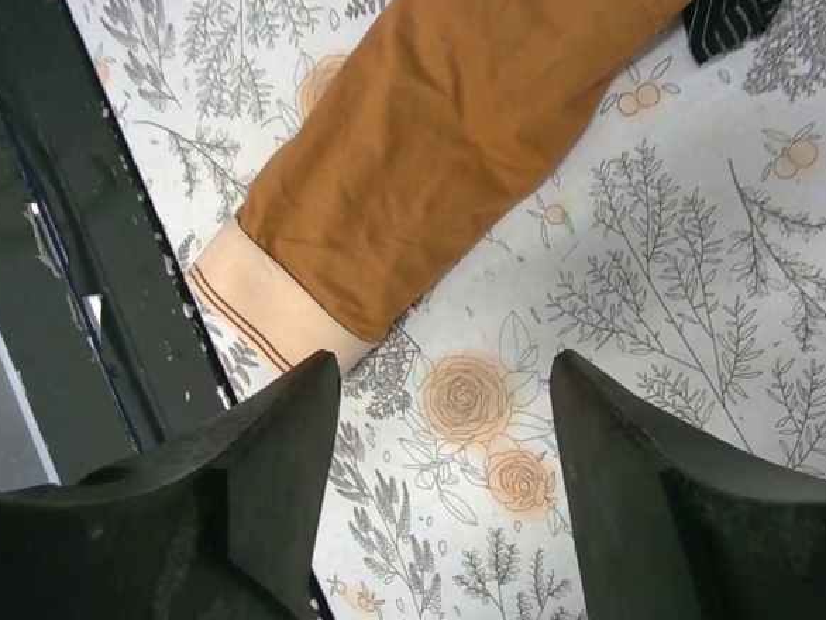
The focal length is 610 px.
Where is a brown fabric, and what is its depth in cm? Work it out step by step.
Location: (455, 106)
Opposite edges: (373, 25), (550, 169)
Span in pixels = sqrt((550 - 373)**2 + (169 - 25)**2) = 228 px
Actual span ~ 9.2 cm
Distance from the camera = focal length * actual span / span in pixels = 610 * 9.2 / 228 = 24.6 cm
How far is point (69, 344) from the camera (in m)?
0.326
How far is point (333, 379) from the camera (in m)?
0.140
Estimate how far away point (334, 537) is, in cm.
29.0
